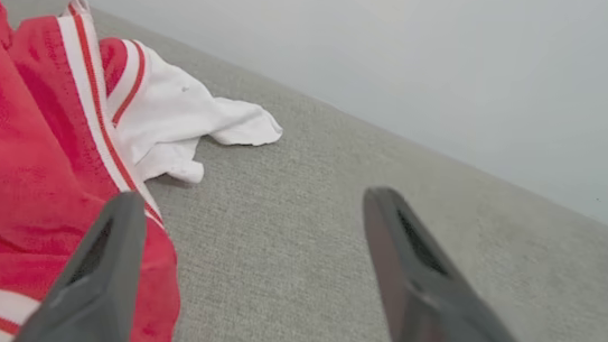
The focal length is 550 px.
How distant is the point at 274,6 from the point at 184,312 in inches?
16.04

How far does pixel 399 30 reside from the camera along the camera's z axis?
1.957 feet

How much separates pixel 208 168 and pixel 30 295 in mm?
151

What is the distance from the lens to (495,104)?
0.658 m

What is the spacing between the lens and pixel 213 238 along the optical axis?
0.914ft

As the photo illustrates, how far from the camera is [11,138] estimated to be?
0.177m

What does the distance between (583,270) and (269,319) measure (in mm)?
265

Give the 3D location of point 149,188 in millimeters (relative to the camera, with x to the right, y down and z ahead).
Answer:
(-81, 10, 286)

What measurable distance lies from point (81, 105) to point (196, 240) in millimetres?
86

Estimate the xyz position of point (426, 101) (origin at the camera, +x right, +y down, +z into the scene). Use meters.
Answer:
(0.140, -0.081, 0.653)

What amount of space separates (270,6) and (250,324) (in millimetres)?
403

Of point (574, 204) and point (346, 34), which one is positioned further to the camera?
point (574, 204)

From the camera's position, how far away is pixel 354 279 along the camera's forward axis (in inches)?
11.84

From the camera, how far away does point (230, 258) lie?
274 millimetres

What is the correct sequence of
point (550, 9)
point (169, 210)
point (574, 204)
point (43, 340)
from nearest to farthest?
point (43, 340)
point (169, 210)
point (550, 9)
point (574, 204)

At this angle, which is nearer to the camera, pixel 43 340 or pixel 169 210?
pixel 43 340

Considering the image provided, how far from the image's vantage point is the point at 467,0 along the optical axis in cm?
57.9

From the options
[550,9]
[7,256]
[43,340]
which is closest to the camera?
[43,340]

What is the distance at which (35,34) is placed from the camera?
22.9 centimetres

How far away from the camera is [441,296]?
8.0 centimetres

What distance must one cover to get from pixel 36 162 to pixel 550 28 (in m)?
0.572

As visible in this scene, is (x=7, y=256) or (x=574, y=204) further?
(x=574, y=204)

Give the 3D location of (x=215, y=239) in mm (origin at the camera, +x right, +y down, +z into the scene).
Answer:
(-45, 35, 279)
